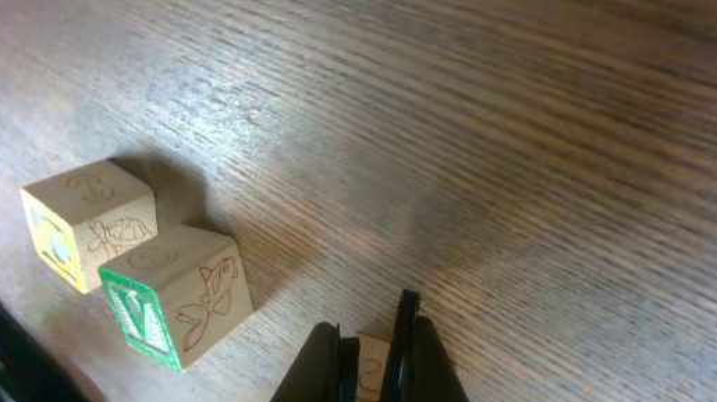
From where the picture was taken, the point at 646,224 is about 7.6 centimetres away.
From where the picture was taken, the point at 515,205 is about 8.7 centimetres away.
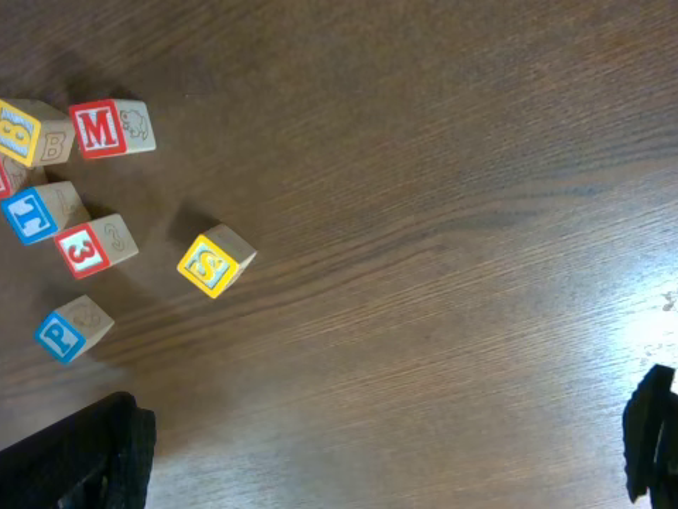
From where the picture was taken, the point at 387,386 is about 32.1 centimetres away.
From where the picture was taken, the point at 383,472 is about 34.4 centimetres away.
